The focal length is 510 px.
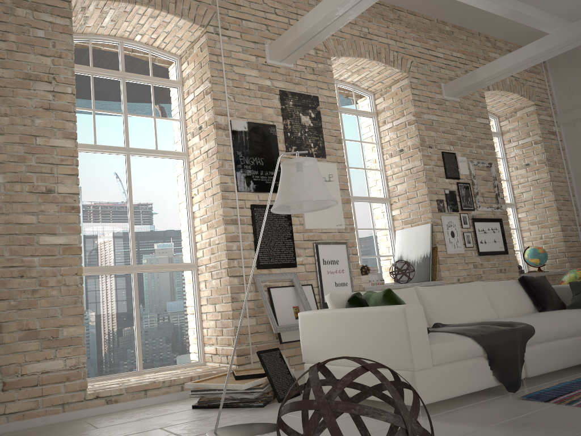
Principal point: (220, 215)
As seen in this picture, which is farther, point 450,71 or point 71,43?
point 450,71

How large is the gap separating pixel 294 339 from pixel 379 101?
13.6ft

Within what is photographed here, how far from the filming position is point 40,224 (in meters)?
4.20

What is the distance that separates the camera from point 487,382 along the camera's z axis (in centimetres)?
336

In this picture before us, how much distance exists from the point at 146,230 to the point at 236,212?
100cm

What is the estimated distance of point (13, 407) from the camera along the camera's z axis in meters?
3.82

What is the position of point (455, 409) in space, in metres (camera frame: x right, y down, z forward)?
(1.49, 1.23, 3.21)

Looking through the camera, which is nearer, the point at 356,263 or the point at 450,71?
the point at 356,263

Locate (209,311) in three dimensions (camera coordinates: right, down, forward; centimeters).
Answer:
(-12, 101, 531)

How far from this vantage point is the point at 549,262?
332 inches

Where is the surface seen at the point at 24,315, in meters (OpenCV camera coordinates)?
(-1.55, 0.79, 3.99)

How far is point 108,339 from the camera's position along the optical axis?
4.97 meters

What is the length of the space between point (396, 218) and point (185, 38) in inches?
153

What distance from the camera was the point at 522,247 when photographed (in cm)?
880

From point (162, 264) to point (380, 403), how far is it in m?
2.65

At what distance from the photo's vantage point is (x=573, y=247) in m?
8.37

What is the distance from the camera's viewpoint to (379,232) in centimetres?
716

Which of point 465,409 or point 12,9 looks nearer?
point 465,409

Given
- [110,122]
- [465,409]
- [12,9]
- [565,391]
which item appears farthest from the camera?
[110,122]

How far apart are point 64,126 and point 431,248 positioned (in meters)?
4.80

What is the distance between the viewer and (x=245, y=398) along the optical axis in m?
3.84

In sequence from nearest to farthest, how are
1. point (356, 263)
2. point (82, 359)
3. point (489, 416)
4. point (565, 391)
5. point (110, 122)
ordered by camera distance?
point (489, 416) < point (565, 391) < point (82, 359) < point (110, 122) < point (356, 263)

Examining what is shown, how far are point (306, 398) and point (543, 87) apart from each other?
9.26 metres
